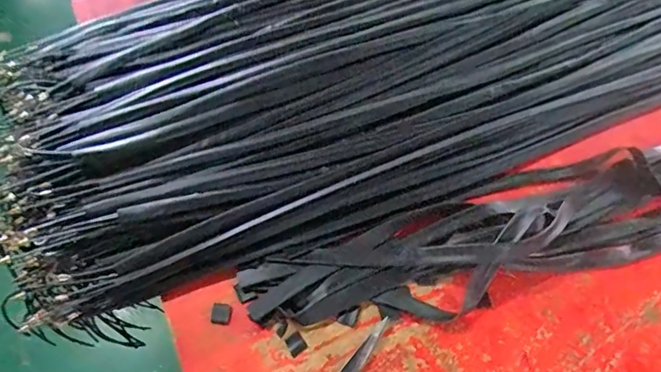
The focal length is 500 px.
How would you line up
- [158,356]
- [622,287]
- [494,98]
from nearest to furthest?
[622,287] < [494,98] < [158,356]

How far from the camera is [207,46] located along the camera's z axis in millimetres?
836

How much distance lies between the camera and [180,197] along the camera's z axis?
0.664 meters

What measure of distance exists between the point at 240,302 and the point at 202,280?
5.8 cm

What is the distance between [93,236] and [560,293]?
631 mm

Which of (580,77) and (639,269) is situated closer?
(639,269)

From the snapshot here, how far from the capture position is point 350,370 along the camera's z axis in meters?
0.610

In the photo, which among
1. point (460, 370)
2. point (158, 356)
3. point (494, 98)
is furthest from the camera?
point (158, 356)

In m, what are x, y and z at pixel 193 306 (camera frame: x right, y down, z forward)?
(-0.180, 0.158, 0.644)

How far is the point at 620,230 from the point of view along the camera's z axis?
28.28 inches

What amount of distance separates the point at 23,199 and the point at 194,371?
13.41 inches

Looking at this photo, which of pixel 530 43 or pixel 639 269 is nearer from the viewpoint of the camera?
pixel 639 269

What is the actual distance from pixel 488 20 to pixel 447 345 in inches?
23.06

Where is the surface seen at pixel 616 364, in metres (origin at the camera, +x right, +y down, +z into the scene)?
(0.362, 0.227, 0.628)

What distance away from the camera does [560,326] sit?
0.652 meters

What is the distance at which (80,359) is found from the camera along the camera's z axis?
52.65 inches

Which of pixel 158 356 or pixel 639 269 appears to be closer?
pixel 639 269

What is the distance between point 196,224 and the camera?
66.2cm

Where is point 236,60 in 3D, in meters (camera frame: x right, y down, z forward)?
(-0.154, -0.205, 0.816)

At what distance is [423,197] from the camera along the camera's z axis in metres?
0.731

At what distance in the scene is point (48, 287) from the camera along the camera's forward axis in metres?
0.639

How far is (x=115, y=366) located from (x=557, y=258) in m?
1.180

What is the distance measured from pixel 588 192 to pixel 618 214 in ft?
0.169
